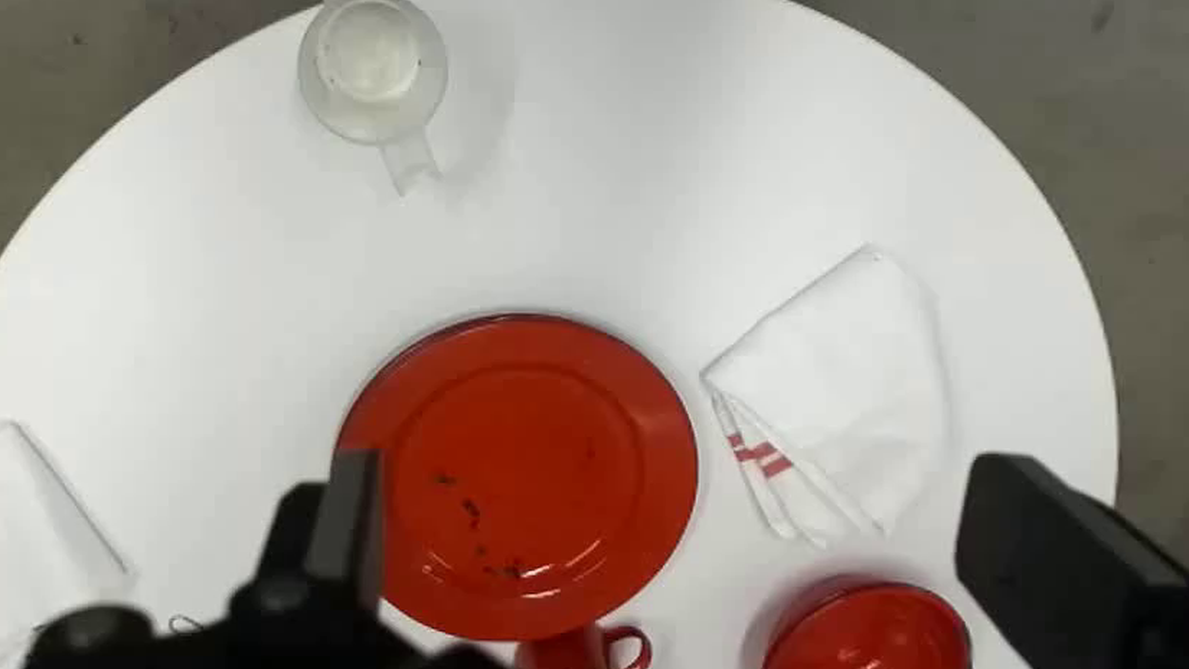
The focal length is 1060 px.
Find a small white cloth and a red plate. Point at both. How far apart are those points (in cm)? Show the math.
Small white cloth: at (830, 398), depth ≈ 76.9 cm
Red plate: at (522, 420), depth ≈ 75.1 cm
Gap across the image ≈ 22.5 cm
Depth gap = 76.9 - 75.1 = 1.8 cm
Total distance = sqrt(gap across the image^2 + depth gap^2) = sqrt(22.5^2 + 1.8^2) = 22.6 cm
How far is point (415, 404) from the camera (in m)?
0.723
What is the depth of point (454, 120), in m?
0.685
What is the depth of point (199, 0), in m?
1.421
